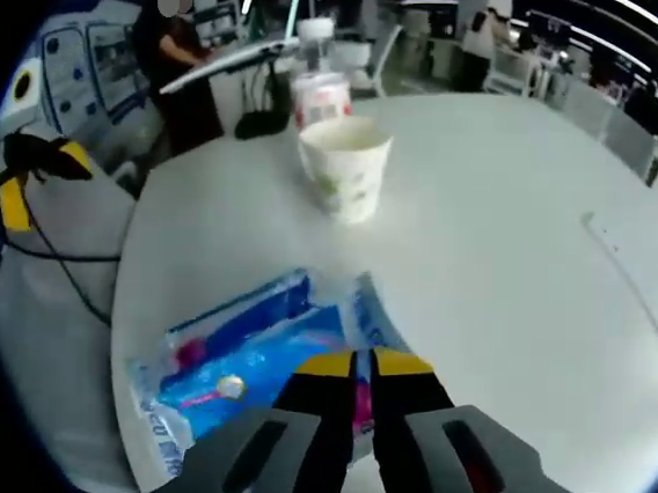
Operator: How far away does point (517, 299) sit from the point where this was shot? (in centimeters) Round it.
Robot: It's about 15 cm away.
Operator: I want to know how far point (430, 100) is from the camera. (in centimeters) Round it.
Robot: Somewhere near 44 cm.
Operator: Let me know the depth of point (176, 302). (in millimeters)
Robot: The depth is 192 mm.
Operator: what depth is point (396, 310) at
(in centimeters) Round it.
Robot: Somewhere near 17 cm.
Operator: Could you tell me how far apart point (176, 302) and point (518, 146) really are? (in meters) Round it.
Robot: 0.52 m or so.
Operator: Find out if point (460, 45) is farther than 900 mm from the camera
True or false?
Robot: True
